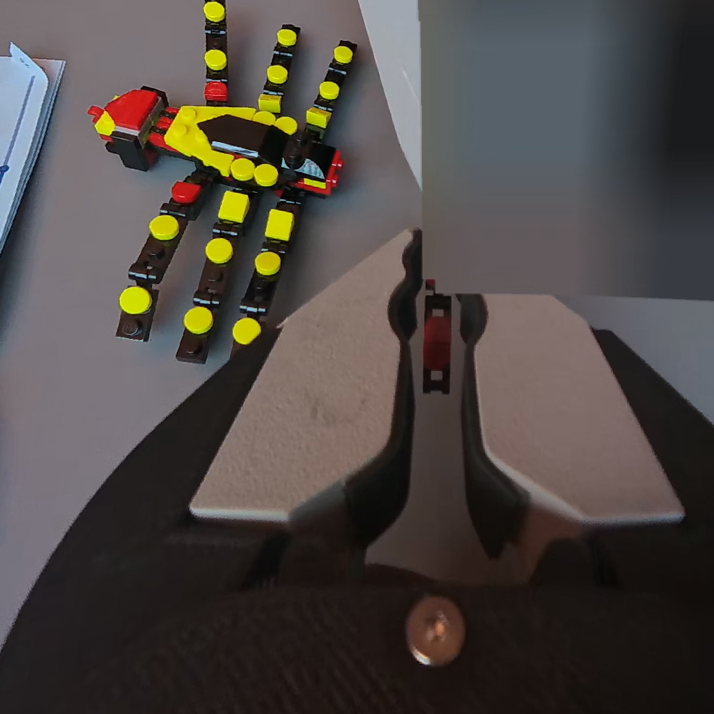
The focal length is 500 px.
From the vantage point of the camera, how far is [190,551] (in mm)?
69

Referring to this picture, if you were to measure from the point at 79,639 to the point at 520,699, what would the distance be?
0.150ft

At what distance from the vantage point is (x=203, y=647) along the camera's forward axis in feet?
0.186

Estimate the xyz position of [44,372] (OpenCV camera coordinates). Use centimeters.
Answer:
(-9.0, 0.2, 16.9)

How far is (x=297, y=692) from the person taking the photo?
0.172ft

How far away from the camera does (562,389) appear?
0.259 feet

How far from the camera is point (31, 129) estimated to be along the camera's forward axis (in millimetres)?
193

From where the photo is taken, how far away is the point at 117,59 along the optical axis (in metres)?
0.211

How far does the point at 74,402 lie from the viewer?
0.547 ft

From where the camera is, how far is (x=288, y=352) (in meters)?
0.094

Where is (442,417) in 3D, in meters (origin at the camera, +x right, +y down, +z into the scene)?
(0.030, 0.019, 0.170)

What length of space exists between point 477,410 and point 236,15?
0.236m

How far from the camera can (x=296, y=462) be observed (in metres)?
0.076

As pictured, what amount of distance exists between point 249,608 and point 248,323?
4.36 inches

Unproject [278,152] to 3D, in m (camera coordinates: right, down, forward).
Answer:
(-0.027, -0.075, 0.179)

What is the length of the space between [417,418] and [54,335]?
4.54 inches
